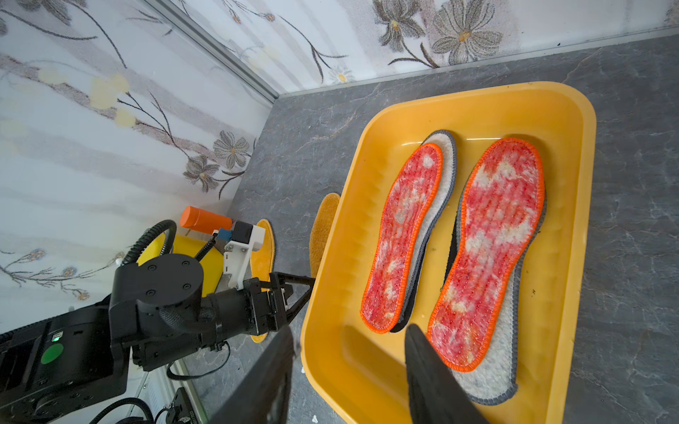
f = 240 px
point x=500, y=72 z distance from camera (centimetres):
33.5
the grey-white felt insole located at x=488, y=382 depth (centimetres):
22.3
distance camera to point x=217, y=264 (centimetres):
60.9
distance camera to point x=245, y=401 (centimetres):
6.4
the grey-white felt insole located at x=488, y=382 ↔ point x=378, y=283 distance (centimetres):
13.8
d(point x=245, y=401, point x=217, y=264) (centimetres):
62.7
